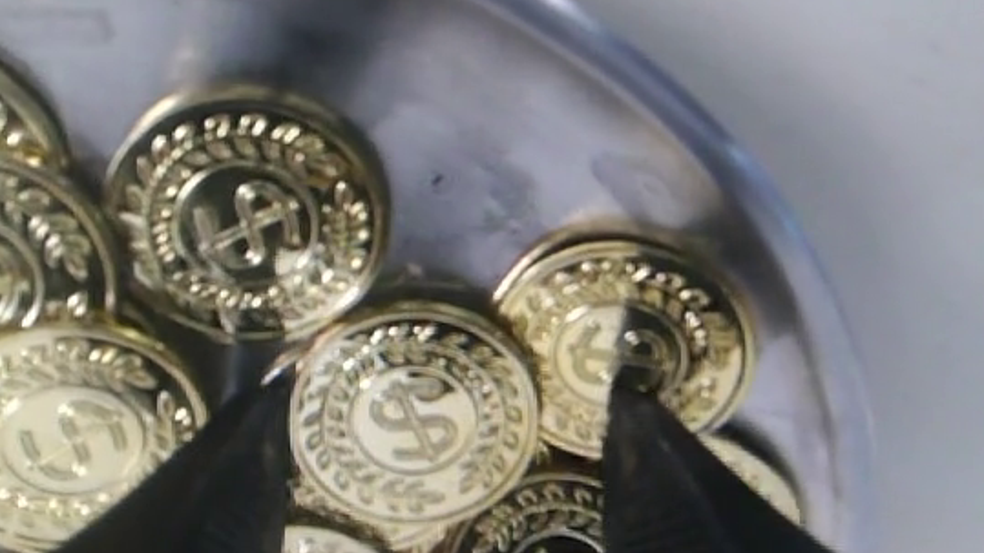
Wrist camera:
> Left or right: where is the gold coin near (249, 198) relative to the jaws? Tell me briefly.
Left, as far as I can tell.
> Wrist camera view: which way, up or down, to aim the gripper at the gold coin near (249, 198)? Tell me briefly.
Shift up, then it points at the gold coin near (249, 198).
